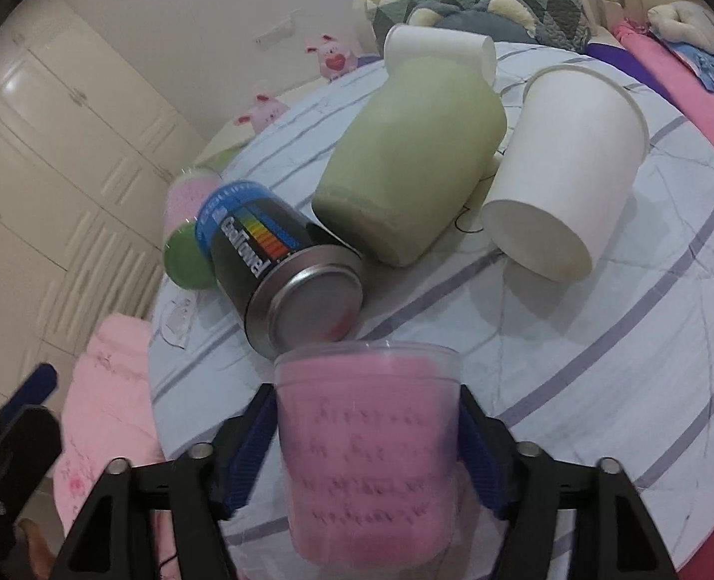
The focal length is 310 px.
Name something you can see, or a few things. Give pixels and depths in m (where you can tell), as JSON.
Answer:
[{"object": "striped round cushion", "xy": [618, 369], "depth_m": 0.086}, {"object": "clear pink plastic cup", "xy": [368, 449]}, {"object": "pale green mug", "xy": [408, 160], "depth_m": 0.121}, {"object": "pink-labelled jar", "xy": [188, 230], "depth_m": 0.183}, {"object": "white paper cup", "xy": [563, 175], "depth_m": 0.083}, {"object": "blue-black CoolTowel can", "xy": [278, 270], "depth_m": 0.115}]

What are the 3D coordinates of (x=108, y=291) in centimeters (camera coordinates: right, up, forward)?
(-136.6, 2.1, 128.8)

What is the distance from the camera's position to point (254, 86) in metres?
1.272

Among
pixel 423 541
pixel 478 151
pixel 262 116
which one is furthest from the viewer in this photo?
pixel 262 116

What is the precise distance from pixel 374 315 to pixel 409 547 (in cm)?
10.7

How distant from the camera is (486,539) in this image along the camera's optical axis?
7.9 centimetres

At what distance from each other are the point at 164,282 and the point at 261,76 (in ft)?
4.658

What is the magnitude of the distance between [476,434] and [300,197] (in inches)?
8.24

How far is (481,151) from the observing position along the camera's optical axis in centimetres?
13.2

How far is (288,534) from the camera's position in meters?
0.111

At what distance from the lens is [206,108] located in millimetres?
1460

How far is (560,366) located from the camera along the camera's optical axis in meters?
0.100

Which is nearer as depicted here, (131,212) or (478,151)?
(478,151)

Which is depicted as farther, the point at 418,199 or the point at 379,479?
the point at 418,199

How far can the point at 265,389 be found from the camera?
3.98 inches

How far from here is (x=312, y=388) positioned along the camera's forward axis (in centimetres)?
8.4

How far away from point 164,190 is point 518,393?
200.0 cm

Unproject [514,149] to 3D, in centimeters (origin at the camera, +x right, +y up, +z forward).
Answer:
(6.1, 5.6, 10.1)
